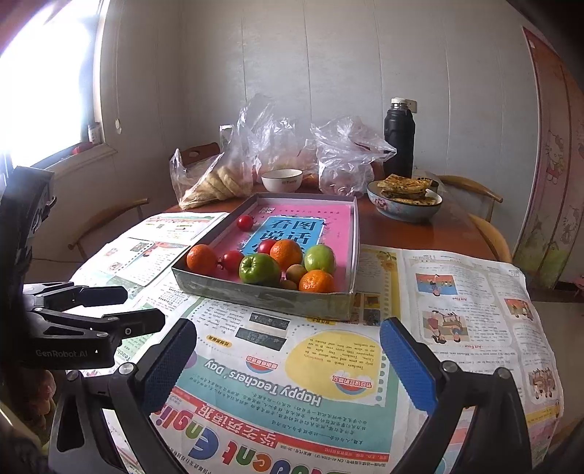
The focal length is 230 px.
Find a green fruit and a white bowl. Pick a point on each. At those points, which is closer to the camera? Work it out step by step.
Green fruit: pixel (319, 257), depth ≈ 25.2 cm
White bowl: pixel (278, 180), depth ≈ 54.3 cm
Depths: 25.2 < 54.3
Answer: green fruit
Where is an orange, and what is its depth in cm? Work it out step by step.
Pixel: (317, 280)
Edges: (300, 280), (333, 282)
Apparent size = sqrt((333 - 300)^2 + (282 - 280)^2) = 33 px
Actual size ≈ 3.5 cm
Distance = focal length * actual size / apparent size = 230 * 3.5 / 33 = 24.4 cm
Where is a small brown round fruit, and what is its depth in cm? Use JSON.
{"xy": [296, 270], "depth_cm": 25.5}
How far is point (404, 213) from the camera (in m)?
0.403
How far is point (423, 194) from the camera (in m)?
0.441
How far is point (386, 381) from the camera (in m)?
0.162
